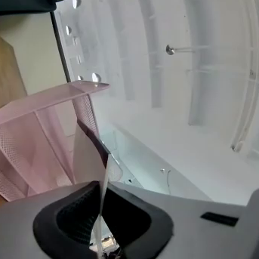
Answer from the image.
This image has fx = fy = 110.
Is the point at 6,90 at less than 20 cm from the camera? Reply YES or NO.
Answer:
NO
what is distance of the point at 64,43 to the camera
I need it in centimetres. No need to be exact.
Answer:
431 cm
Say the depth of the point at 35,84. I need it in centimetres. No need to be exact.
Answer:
47 cm
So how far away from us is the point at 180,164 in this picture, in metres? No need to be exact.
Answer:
1.85 m
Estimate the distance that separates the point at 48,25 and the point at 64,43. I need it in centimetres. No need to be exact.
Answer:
614 cm
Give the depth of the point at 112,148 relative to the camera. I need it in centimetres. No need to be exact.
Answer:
418 cm
